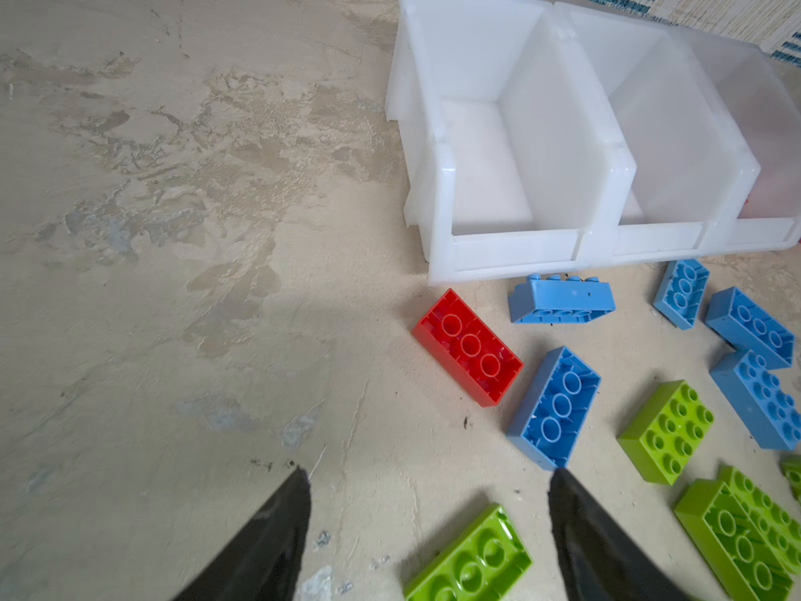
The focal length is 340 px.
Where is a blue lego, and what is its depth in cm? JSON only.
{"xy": [553, 411], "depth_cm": 20.4}
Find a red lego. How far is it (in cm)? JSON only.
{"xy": [456, 336], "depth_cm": 20.7}
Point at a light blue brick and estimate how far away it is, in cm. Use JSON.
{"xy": [750, 384], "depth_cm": 25.5}
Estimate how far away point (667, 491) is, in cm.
22.9
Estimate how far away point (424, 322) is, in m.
0.203
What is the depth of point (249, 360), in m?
0.188
